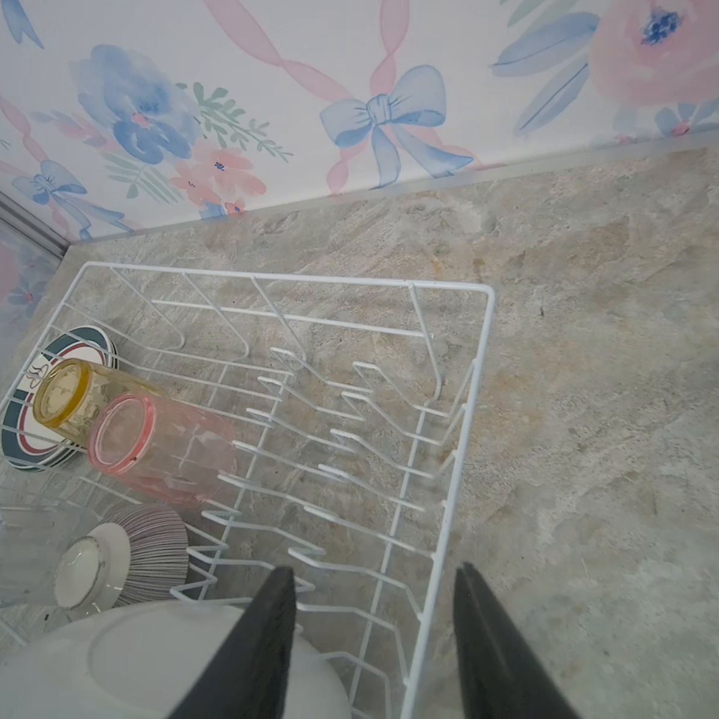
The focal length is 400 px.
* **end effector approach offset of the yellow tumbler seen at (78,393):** 10 inches
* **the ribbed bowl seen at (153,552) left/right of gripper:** Left
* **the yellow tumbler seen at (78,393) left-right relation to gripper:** Left
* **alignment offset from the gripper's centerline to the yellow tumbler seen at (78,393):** Left by 10 inches, then down by 4 inches
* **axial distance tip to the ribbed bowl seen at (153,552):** 7 inches
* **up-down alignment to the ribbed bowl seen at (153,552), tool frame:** Down by 8 inches
